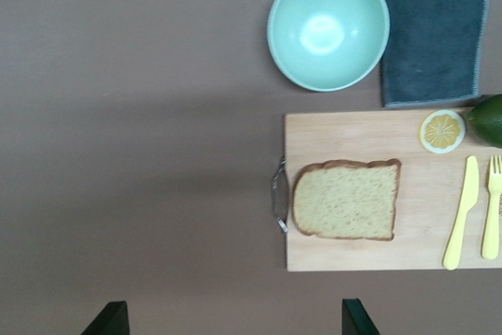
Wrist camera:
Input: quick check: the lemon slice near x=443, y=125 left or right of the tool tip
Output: Right
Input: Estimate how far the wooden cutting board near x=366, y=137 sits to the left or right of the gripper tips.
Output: 156 mm right
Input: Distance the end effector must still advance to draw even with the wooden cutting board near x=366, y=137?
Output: ~324 mm
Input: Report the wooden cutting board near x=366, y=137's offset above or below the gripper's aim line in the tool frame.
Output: 71 mm up
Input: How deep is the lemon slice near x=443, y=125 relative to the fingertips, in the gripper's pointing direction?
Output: ~313 mm
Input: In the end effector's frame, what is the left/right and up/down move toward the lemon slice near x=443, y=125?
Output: 252 mm right, 86 mm up
